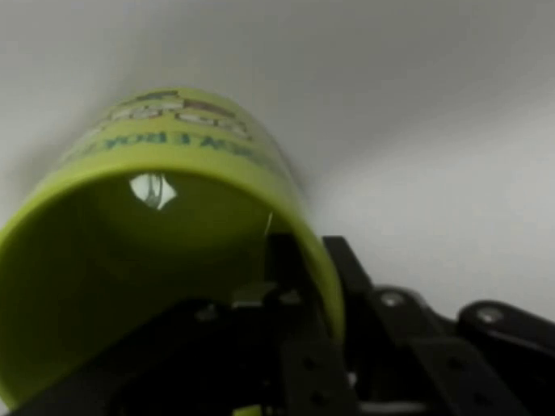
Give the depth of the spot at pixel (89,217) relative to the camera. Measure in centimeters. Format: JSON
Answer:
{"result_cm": 20.3}
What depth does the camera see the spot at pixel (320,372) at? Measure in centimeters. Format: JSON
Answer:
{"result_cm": 9.7}
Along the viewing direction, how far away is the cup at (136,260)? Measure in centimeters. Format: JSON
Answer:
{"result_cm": 21.3}
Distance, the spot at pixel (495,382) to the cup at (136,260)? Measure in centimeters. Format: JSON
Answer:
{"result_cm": 14.3}
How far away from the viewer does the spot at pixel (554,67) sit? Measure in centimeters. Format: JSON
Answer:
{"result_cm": 21.5}
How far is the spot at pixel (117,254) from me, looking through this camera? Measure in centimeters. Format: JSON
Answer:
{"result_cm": 20.9}
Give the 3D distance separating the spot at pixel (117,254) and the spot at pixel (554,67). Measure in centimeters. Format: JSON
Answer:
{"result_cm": 16.4}
